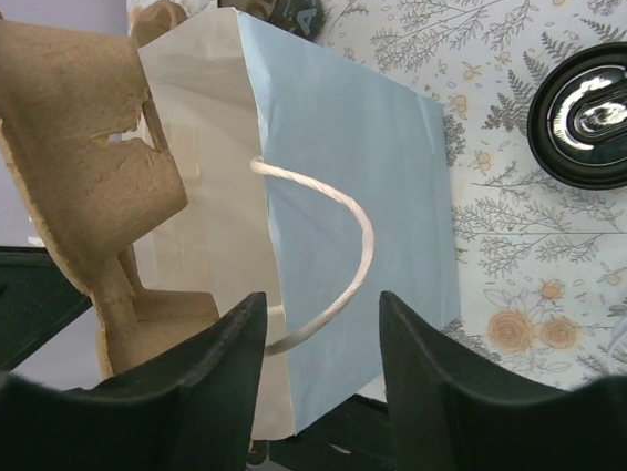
Q1. Does the black lid appear on the right-hand side relative to the gripper? True or false?
A1. true

Q2. Say how far the tool tip is from the black-lidded paper coffee cup. No need to be exact.
A2. 15 in

Q3. If the hand keeps moving straight where it points, how far until the fingertips are level with the black lid? No need to be exact.
A3. 6 in

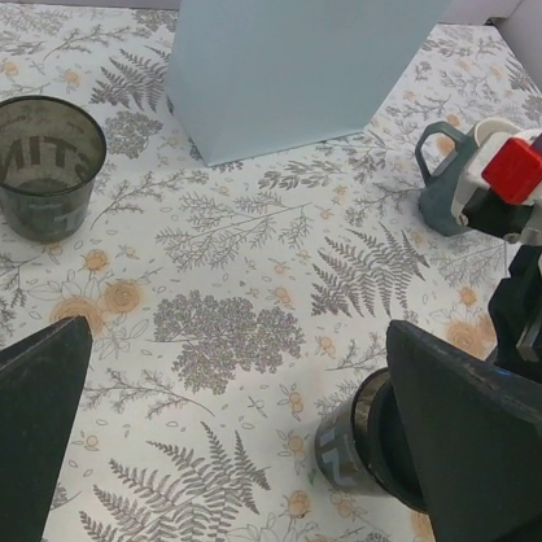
Q4. Does the grey handled mug seen at x=440, y=182 appear on the right-hand side relative to the gripper? True or false?
A4. true

Q5. Say how far the tool tip is from the plain grey cup seen at x=39, y=148. No need to be exact.
A5. 13 in

Q6. If the hand keeps moving straight where it points, how far until the fingertips are level with the grey handled mug seen at x=440, y=182? No need to be exact.
A6. 13 in

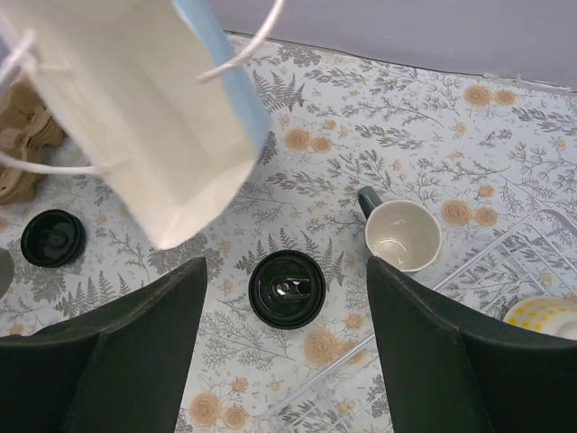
Q7. Does the grey handled mug seen at x=403, y=234 appear on the right-hand side relative to the gripper? True or false?
A7. true

Q8. Say how far the tool tip is from the black lid seen at x=287, y=281. No need to be exact.
A8. 10 in

Q9. If the hand keeps moving straight where it points, how far until the fingertips are level with the grey handled mug seen at x=403, y=234? No need to be exact.
A9. 7 in

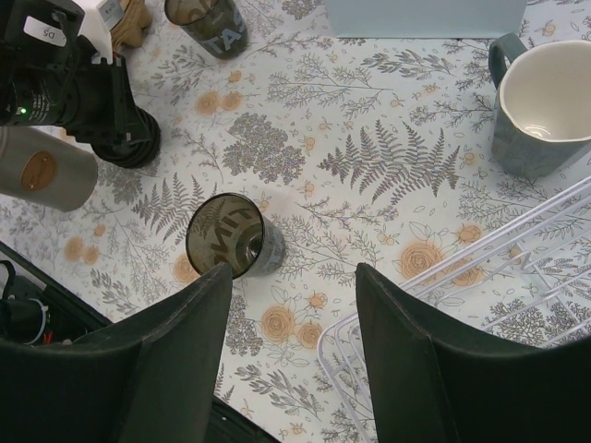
Q10. Does the grey handled mug seen at x=542, y=108 appear on the right-hand side relative to the gripper? True or false?
A10. true

Q11. If the hand keeps moving straight where it points, how far until the fingertips are level with the grey handled mug seen at x=542, y=108? No need to be exact.
A11. 8 in

